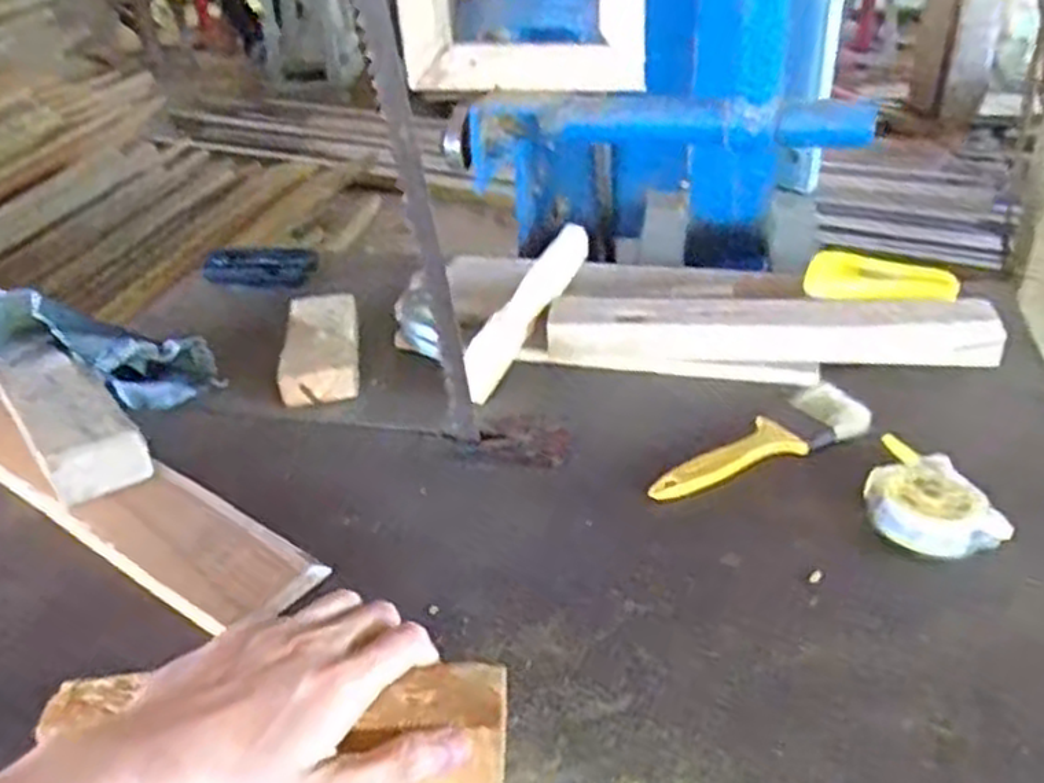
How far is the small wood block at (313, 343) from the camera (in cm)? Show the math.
Edges: (318, 295), (318, 404)
Physical size parallel to the image plane ≈ 9.1 cm
Size in the image = 404 - 295 = 109 px
Focal length ≈ 930 px
Distance = focal length × physical size / size in the image = 930 × 9.1 / 109 = 77.6 cm
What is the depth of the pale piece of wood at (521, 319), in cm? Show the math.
Edges: (582, 226), (468, 388)
Physical size parallel to the image plane ≈ 16.1 cm
Size in the image = √((582 - 468)² + (388 - 226)²) = 198 px
Distance = focal length × physical size / size in the image = 930 × 16.1 / 198 = 75.6 cm
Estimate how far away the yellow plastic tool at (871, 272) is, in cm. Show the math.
Edges: (802, 278), (959, 280)
Physical size parallel to the image plane ≈ 13.0 cm
Size in the image = √((959 - 802)² + (280 - 278)²) = 157 px
Distance = focal length × physical size / size in the image = 930 × 13.0 / 157 = 77.0 cm
